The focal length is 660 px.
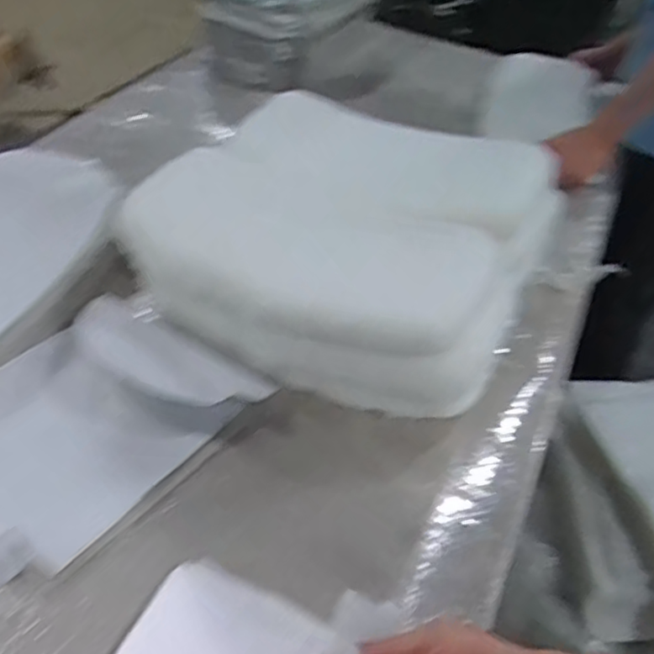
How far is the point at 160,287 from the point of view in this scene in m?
0.84

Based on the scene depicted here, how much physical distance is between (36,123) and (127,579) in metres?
1.91

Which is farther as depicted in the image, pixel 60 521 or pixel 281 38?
pixel 281 38

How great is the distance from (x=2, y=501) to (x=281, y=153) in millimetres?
562

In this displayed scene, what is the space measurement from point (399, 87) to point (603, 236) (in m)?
0.58

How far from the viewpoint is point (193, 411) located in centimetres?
77.2

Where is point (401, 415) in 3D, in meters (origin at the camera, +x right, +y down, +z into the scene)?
(0.088, 0.105, 0.777)

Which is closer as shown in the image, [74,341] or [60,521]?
[60,521]

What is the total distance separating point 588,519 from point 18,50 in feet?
6.67

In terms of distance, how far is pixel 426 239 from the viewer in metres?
0.84

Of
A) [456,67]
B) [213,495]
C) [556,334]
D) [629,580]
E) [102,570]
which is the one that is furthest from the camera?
[456,67]

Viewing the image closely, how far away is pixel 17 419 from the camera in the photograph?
0.73 m

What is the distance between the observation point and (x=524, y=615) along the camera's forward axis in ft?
3.94

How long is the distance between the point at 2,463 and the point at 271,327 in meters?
0.33

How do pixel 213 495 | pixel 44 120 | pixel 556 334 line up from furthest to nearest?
pixel 44 120 > pixel 556 334 > pixel 213 495

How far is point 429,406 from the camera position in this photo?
0.76 meters

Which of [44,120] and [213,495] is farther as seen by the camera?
[44,120]

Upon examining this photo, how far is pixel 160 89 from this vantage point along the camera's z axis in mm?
1305

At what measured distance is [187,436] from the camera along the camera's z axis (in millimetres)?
764

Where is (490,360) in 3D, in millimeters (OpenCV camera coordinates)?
(220, 45, 881)

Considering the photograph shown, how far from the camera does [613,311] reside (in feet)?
4.91

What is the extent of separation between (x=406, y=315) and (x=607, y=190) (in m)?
0.52

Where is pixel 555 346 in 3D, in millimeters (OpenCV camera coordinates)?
(318, 27, 913)
